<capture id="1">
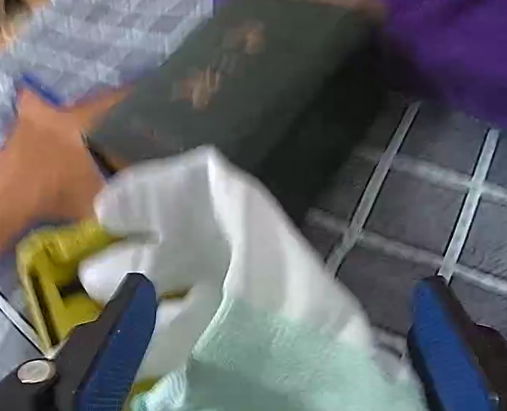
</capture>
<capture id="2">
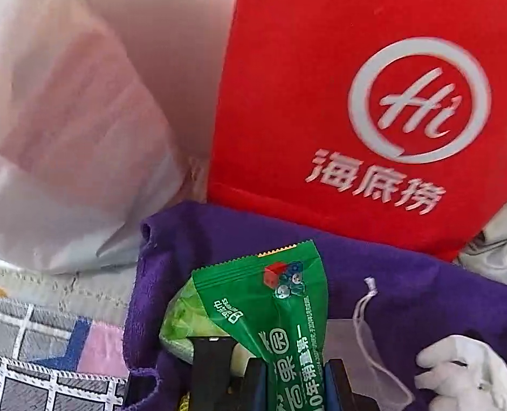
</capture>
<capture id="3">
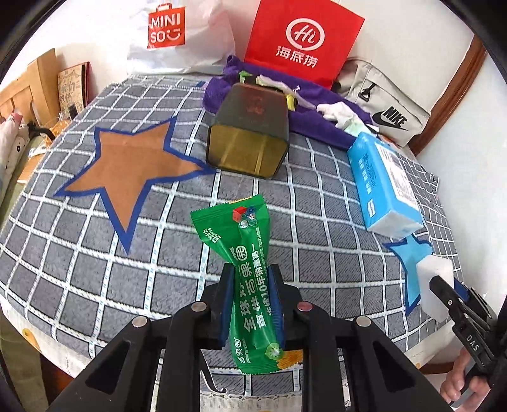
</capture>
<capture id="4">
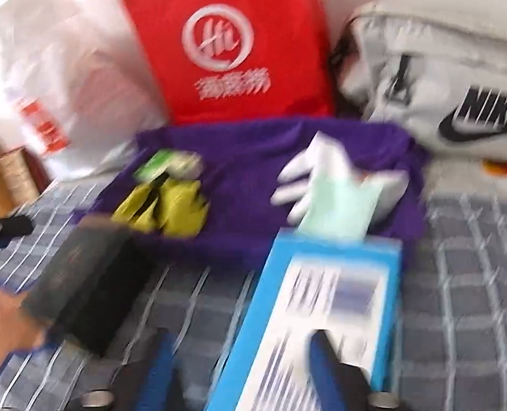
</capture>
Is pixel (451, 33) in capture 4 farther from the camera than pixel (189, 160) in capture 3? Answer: yep
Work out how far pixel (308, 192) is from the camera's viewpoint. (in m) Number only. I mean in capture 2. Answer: 0.23
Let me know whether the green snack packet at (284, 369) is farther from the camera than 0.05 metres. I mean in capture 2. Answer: yep
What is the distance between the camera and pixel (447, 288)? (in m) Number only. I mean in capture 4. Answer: 0.23
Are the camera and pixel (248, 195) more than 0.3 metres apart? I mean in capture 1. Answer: nope
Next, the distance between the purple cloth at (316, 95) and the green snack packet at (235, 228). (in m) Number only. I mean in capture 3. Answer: 0.43
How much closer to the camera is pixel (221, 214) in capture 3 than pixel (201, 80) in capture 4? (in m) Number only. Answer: 0.28
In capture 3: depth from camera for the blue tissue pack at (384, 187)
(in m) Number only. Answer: 0.20
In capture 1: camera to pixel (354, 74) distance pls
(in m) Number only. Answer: 0.17
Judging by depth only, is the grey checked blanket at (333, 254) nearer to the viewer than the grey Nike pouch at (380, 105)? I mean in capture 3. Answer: yep
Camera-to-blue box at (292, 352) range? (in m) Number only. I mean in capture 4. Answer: 0.16
